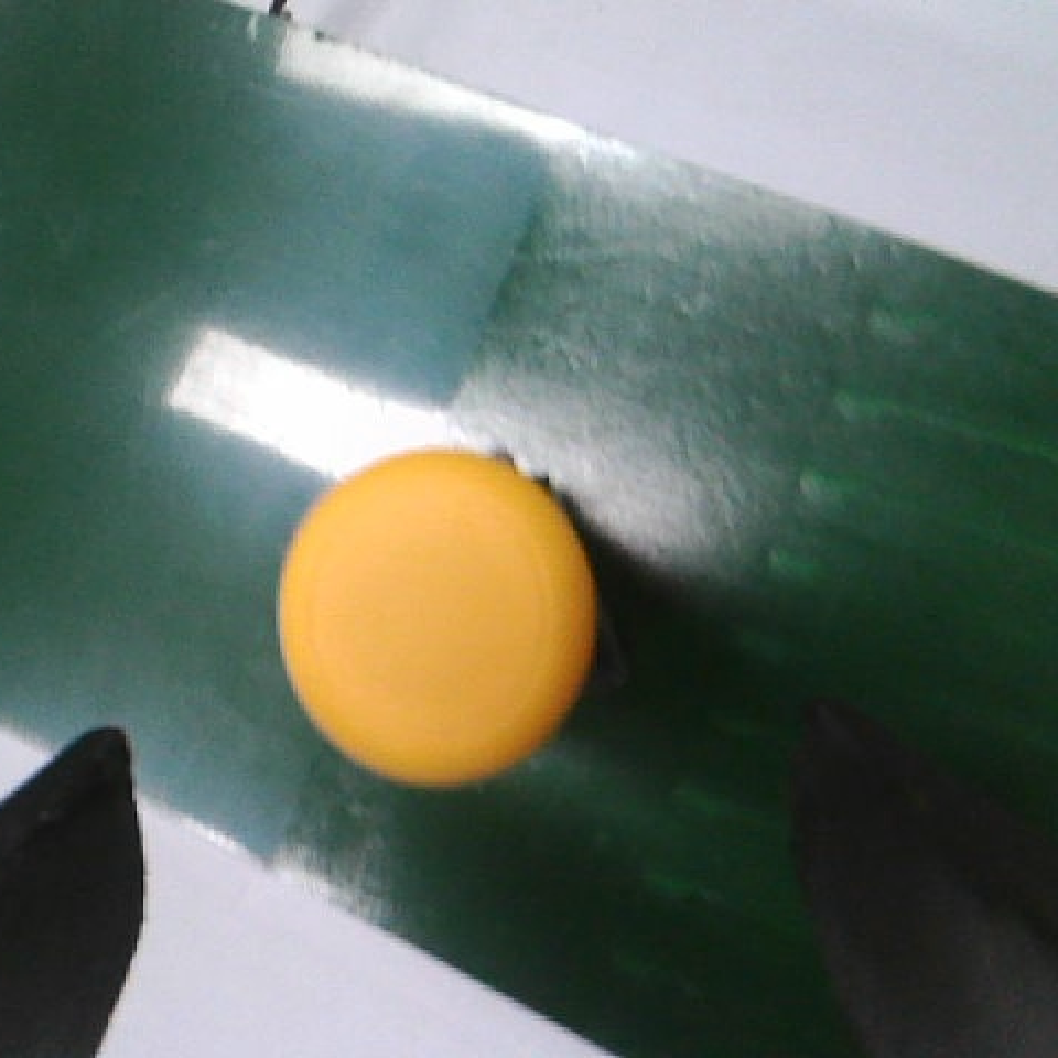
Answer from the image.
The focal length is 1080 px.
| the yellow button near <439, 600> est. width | 39 millimeters |
